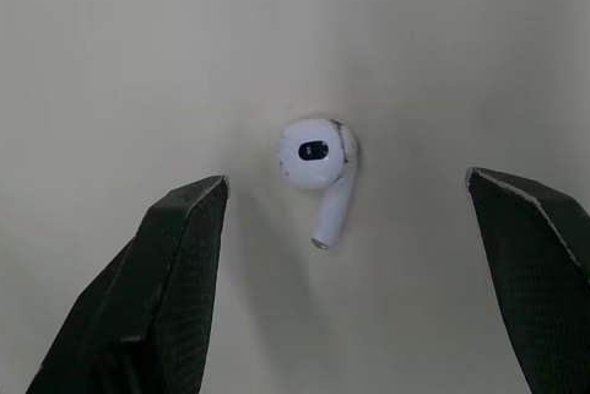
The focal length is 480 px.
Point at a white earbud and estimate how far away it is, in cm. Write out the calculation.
Position in the image: (318, 155)
Endpoints: (318, 119), (318, 247)
Size in pixels = 247 - 119 = 128 px
Physical size ≈ 3.0 cm
Distance from the camera = focal length * physical size / size in pixels = 480 * 3.0 / 128 = 11.2 cm
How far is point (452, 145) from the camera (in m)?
0.104
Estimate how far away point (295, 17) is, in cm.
10.0
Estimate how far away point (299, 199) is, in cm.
10.9
